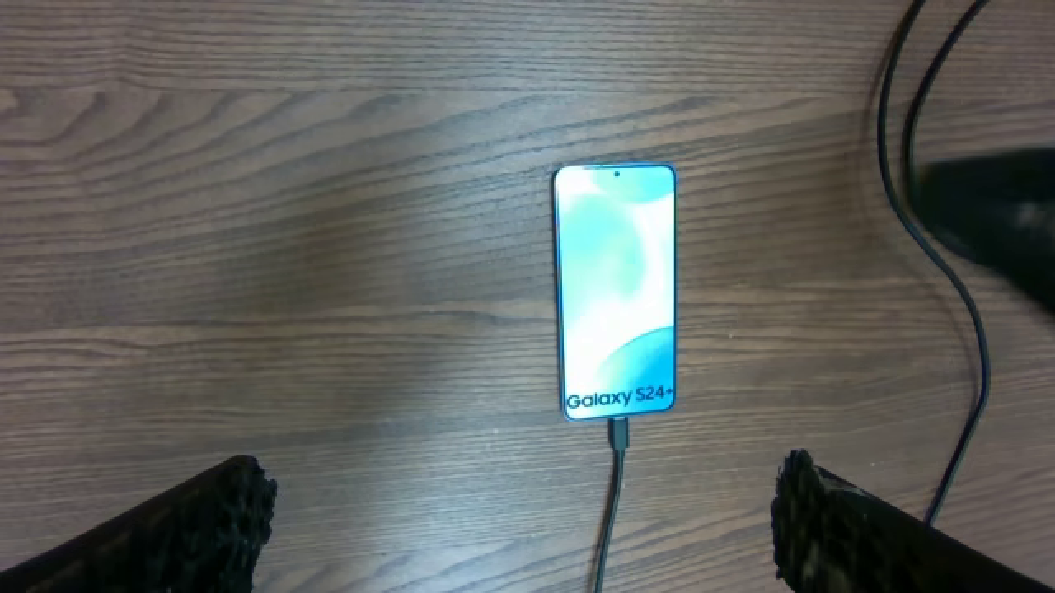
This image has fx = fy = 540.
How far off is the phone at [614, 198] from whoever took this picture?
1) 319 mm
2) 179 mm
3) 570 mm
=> 1
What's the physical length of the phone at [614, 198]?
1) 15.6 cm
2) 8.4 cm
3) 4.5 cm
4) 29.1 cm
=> 1
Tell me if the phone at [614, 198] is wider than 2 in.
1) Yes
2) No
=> 1
